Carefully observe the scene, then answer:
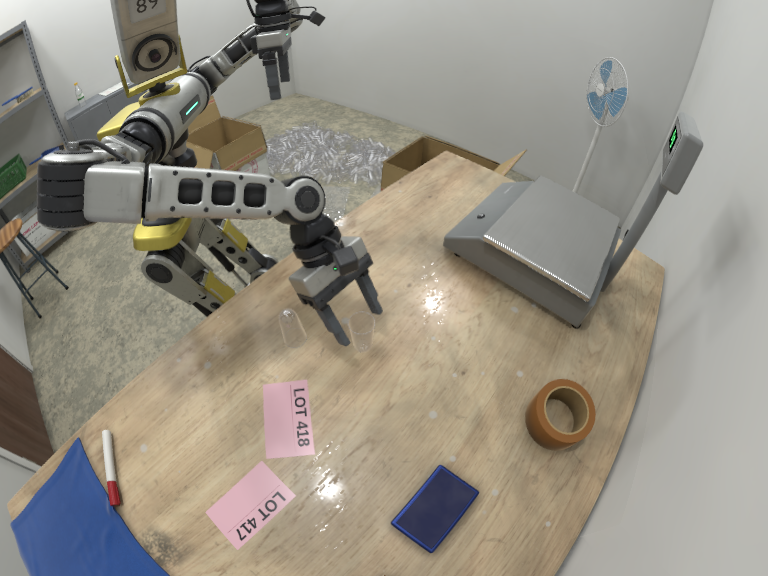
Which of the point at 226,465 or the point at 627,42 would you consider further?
the point at 627,42

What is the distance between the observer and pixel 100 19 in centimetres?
156.9

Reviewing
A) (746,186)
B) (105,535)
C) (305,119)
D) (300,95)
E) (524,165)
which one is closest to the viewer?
(105,535)

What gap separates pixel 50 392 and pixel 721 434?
100.03 inches

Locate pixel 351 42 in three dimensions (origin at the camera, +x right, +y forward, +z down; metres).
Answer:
(-0.312, 2.777, -2.358)

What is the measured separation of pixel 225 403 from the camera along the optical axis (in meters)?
0.52

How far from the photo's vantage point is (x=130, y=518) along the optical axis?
0.37 meters

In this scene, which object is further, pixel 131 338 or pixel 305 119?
pixel 305 119

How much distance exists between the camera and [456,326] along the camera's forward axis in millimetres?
623

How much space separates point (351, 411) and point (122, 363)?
5.379 feet

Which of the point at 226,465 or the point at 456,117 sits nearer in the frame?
the point at 226,465

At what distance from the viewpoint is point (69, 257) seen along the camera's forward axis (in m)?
1.95

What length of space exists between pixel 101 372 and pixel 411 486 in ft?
6.03

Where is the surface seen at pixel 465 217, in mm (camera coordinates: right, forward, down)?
(182, 756, -157)

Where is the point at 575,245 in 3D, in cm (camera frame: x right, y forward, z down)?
(37.9, 61.9, -8.4)

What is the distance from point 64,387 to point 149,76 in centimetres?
182.1

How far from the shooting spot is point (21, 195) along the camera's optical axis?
5.852 feet

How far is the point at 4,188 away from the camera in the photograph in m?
1.53

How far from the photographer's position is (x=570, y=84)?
1.86 m

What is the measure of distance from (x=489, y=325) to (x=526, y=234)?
19.0cm

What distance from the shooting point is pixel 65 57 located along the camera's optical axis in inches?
60.08

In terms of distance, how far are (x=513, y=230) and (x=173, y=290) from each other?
34.83 inches

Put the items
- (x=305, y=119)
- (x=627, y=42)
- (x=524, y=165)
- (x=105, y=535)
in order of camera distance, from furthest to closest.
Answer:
(x=305, y=119) > (x=524, y=165) > (x=627, y=42) > (x=105, y=535)
